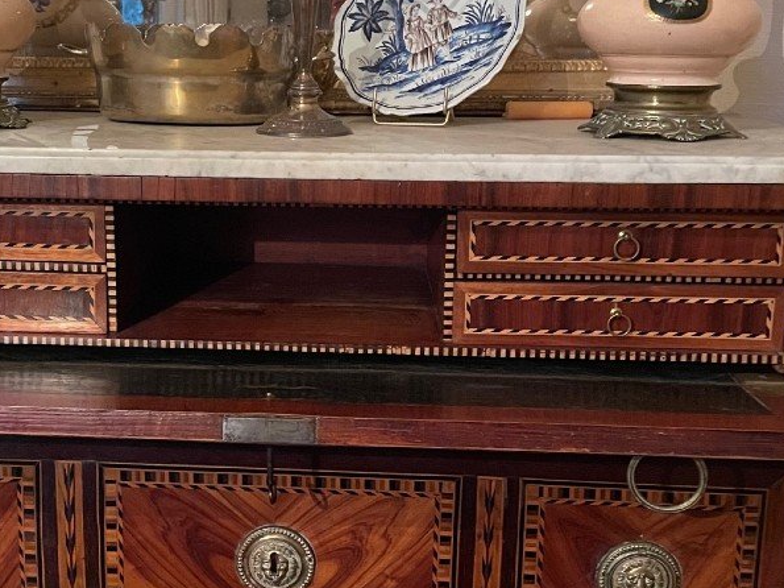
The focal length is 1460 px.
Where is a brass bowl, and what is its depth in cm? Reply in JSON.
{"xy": [193, 73], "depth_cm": 163.5}
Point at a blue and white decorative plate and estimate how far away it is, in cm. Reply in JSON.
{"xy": [430, 24], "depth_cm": 164.4}
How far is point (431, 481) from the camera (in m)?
1.468
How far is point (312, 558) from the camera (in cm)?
149.2
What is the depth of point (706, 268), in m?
1.435
